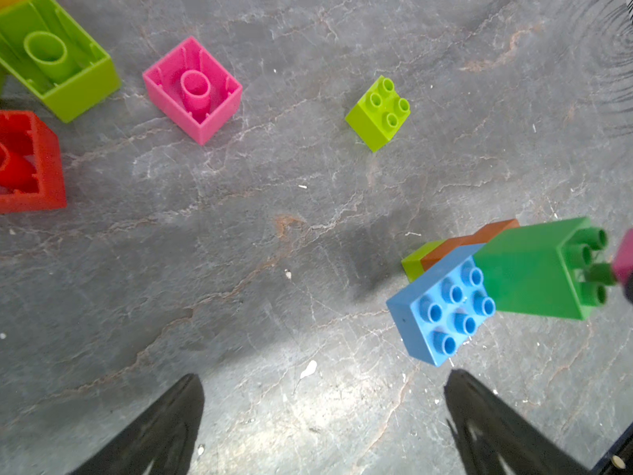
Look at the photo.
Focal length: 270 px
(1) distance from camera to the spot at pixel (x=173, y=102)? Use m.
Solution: 0.124
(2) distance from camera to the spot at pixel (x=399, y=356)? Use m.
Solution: 0.183
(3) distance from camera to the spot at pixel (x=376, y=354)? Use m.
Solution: 0.177
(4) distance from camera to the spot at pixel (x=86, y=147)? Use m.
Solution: 0.130
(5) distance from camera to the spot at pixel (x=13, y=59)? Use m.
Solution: 0.110
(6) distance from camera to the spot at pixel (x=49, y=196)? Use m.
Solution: 0.107
